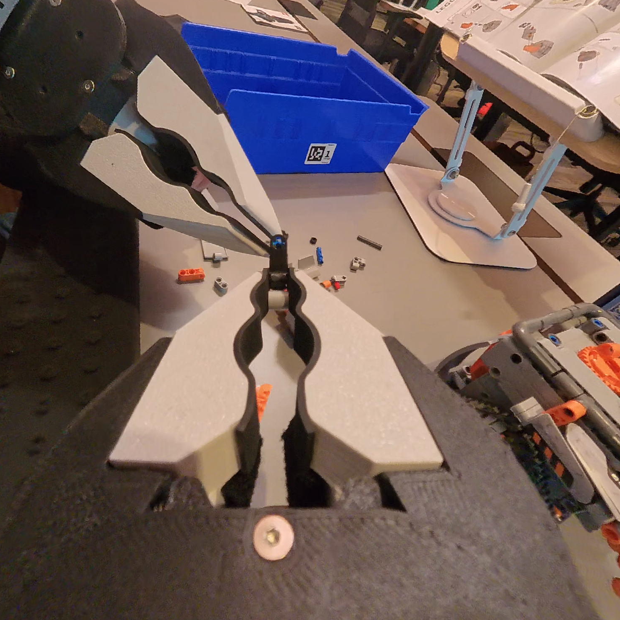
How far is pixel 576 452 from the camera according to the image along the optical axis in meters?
0.171

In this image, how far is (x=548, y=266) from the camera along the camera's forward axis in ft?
1.631

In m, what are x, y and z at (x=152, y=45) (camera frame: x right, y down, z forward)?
(-0.073, -0.121, 0.147)

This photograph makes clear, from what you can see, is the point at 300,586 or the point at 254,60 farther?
the point at 254,60

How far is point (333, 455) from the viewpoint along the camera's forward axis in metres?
0.070

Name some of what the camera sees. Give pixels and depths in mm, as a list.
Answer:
- stand [526, 80]: 357 mm
- grey table [420, 294]: 382 mm
- blue bin [311, 111]: 391 mm

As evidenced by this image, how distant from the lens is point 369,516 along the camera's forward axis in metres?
0.054

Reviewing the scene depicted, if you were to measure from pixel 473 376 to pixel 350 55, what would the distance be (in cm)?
56.5

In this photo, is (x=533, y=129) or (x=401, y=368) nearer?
(x=401, y=368)

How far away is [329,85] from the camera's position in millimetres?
583

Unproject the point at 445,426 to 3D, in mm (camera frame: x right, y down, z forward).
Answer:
(27, 24, 74)

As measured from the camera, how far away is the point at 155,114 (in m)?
0.149

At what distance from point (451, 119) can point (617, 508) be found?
0.854 meters

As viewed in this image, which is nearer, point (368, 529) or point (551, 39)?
point (368, 529)

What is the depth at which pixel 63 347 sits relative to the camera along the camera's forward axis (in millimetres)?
207

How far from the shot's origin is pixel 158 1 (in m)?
0.870

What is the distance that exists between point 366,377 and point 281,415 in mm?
180

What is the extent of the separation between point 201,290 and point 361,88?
0.468 meters
